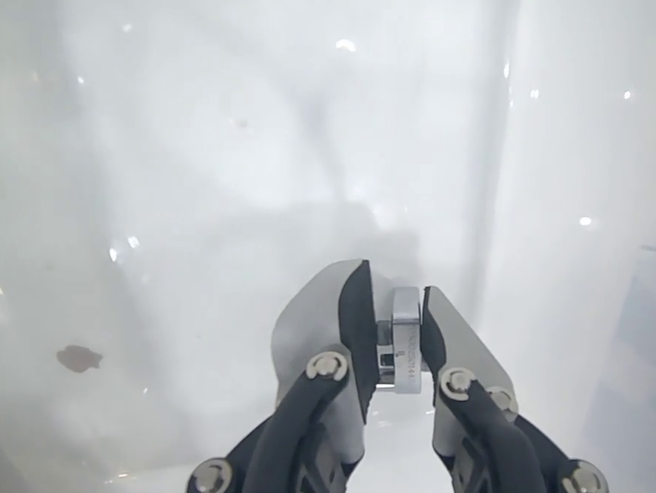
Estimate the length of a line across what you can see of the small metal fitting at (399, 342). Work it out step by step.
True size: about 3.9 cm
Endpoints: (399, 287), (399, 394)
Size in the image = 394 - 287 = 107 px
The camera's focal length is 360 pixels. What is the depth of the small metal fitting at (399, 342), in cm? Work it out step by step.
Depth = focal length * true size / size in the image = 360 * 3.9 / 107 = 13.1 cm
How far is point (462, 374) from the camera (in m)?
0.091
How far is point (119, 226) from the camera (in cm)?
10.8
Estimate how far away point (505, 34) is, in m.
0.112
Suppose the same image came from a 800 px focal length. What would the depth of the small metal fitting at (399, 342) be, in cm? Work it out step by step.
Depth = focal length * true size / size in the image = 800 * 3.9 / 107 = 29.2 cm
